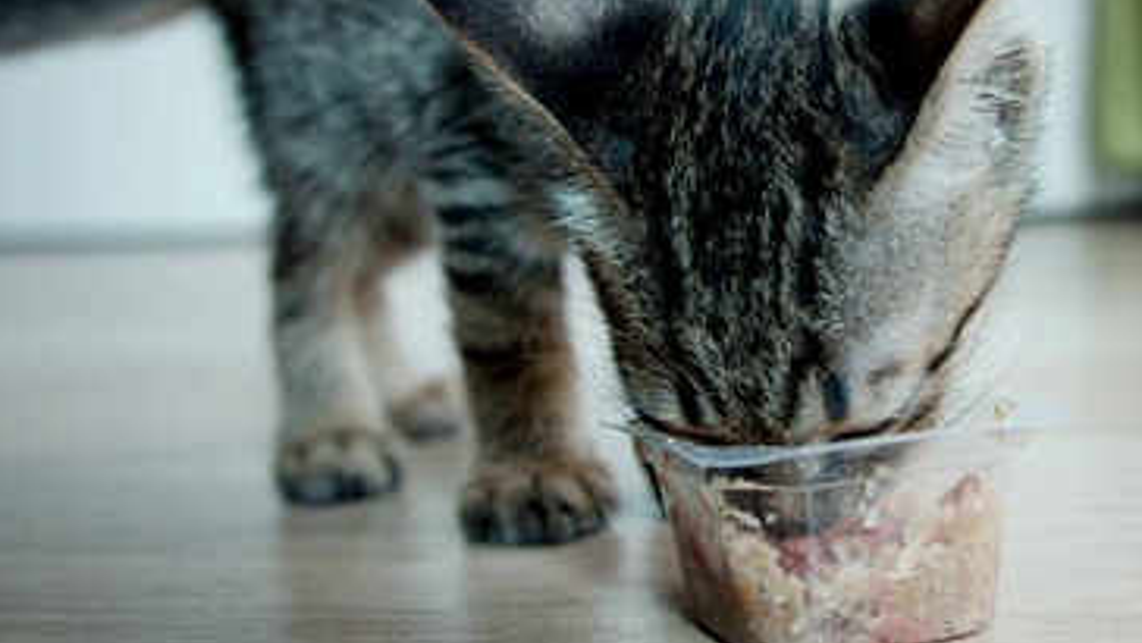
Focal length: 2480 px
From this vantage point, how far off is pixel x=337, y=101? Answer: 60.8 cm.
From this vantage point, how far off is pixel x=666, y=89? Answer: 45.1 cm.
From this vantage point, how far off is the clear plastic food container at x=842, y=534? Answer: 42.9 cm.
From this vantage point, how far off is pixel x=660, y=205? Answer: 43.6 cm.
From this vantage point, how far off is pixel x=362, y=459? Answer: 58.8 cm.
